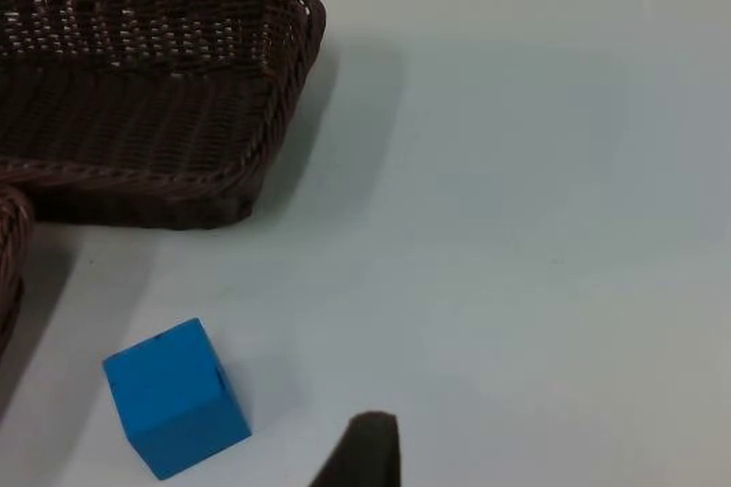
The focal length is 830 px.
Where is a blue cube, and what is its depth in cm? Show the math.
Location: (175, 397)
Opposite edges: (145, 339), (201, 460)
Apparent size = √((201 - 145)² + (460 - 339)²) = 133 px
True size ≈ 6.6 cm
Depth = focal length · true size / apparent size = 830 · 6.6 / 133 = 41.2 cm
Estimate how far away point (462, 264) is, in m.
0.490
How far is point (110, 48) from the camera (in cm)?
60.6
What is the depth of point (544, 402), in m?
0.429
